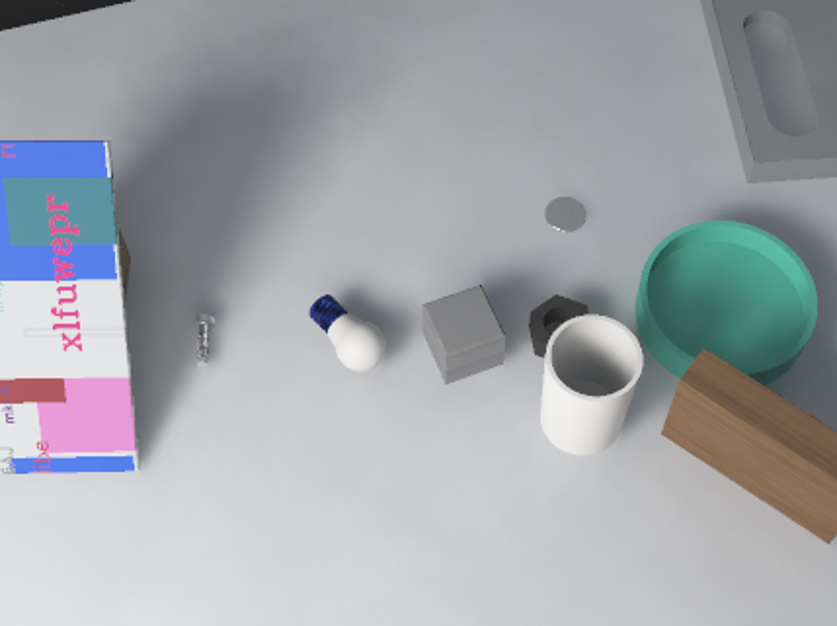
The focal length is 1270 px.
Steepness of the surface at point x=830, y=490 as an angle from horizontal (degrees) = 89
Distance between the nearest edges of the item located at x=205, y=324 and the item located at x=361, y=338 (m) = 0.05
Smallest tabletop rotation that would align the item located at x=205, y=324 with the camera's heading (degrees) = 0
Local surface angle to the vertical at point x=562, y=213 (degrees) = 90
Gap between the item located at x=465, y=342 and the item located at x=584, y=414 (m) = 0.03
